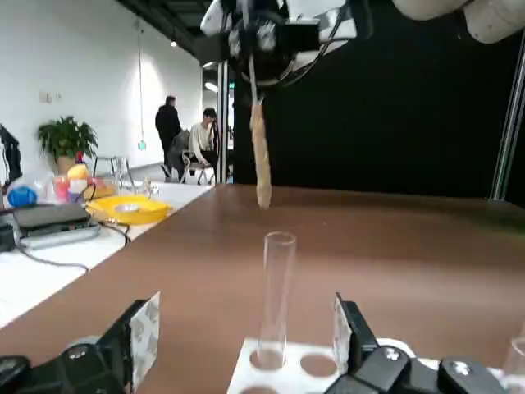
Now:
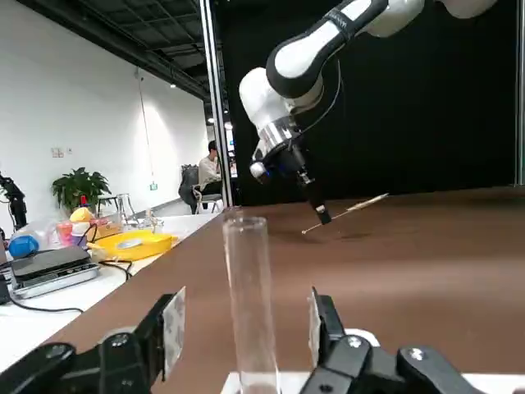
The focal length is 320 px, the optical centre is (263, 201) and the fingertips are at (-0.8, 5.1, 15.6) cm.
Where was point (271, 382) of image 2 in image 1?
[279, 348]
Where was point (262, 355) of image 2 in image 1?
[276, 328]
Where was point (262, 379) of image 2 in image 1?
[273, 345]
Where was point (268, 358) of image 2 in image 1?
[280, 331]
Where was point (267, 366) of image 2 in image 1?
[279, 337]
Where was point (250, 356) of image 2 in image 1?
[269, 328]
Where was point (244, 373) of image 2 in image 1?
[262, 339]
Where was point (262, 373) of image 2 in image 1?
[274, 342]
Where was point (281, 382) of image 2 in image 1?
[286, 350]
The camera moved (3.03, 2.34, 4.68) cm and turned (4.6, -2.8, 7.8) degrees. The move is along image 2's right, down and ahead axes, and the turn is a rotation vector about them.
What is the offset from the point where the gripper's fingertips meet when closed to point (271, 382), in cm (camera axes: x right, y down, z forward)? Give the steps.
Same point in image 1: (279, 348)
Lens distortion: small
Corrected for the turn = (279, 348) rotated by (-4.6, 2.8, -7.8) degrees = (318, 376)
Disparity in x = 318 - 271 = 47 px
Pixels from centre = 318 - 263 = 55 px
Depth = (focal length * move right - pixels from centre * move ahead) / disparity = (320 * 3.03 - 55 * 4.68) / 47 = (969.6 - 257.4) / 47 = 712.2 / 47 = 15.2 cm
Right of the camera = (x - centre x) * depth / focal length = (271 - 263) * 15.2 / 320 = 0.4 cm
Down from the camera = (y - centre y) * depth / focal length = (382 - 201) * 15.2 / 320 = 8.6 cm
Offset = (right, down, depth) - fingertips = (0.4, 8.6, 15.2) - (-0.8, 5.1, 15.6) = (1.2, 3.5, -0.4) cm
Between the fingers? no
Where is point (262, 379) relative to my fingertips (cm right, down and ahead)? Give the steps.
Same point in image 1: (273, 345)
Lens distortion: small
Corrected for the turn = (273, 345) rotated by (-4.6, 2.8, -7.8) degrees = (312, 374)
Disparity in x = 312 - 262 = 50 px
Pixels from centre = 312 - 263 = 49 px
Depth = (focal length * move right - pixels from centre * move ahead) / disparity = (320 * 3.03 - 49 * 4.68) / 50 = (969.6 - 229.32) / 50 = 740.28 / 50 = 14.8 cm
Right of the camera = (x - centre x) * depth / focal length = (262 - 263) * 14.8 / 320 = 0.0 cm
Down from the camera = (y - centre y) * depth / focal length = (379 - 201) * 14.8 / 320 = 8.2 cm
Offset = (right, down, depth) - fingertips = (0.0, 8.2, 14.8) - (-0.8, 5.1, 15.6) = (0.8, 3.1, -0.8) cm
Between the fingers? no
